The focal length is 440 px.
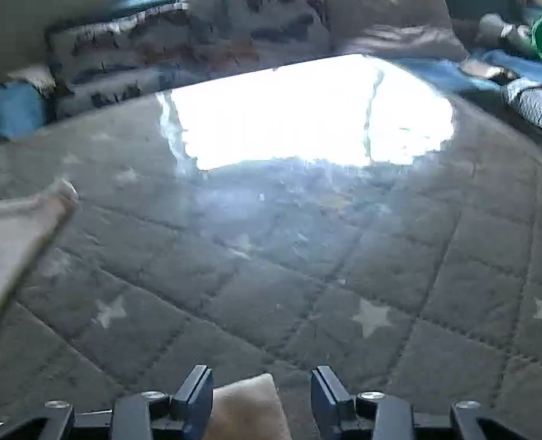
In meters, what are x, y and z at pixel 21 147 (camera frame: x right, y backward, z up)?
(-0.313, -0.486, 0.101)

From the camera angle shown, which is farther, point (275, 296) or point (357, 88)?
point (357, 88)

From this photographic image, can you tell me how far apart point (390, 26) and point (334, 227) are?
1707 millimetres

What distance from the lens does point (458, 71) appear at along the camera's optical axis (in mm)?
1465

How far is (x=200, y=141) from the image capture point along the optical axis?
0.402m

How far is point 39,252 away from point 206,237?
0.131 metres

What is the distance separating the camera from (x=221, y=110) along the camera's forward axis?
46.4 cm

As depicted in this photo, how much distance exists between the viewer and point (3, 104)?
1.232 metres

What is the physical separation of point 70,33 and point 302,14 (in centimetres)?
95.2

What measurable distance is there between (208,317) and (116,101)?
1469mm

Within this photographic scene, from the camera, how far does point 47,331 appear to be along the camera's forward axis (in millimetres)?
227

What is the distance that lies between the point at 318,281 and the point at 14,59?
2.078m

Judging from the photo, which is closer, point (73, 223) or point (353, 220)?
point (353, 220)

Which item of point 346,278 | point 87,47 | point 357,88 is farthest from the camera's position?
point 87,47

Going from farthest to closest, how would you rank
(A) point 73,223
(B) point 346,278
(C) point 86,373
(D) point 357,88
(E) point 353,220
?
1. (D) point 357,88
2. (A) point 73,223
3. (E) point 353,220
4. (B) point 346,278
5. (C) point 86,373

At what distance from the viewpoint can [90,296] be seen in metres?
0.246

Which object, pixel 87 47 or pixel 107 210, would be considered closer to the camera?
pixel 107 210

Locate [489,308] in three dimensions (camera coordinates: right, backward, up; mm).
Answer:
(114, -204, -43)

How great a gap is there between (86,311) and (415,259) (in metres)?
0.193

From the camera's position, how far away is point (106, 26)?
1.585m

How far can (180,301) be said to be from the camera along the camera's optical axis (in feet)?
0.770

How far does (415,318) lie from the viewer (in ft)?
0.675

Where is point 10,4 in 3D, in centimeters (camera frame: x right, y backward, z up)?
(-116.3, -156.8, 103.1)
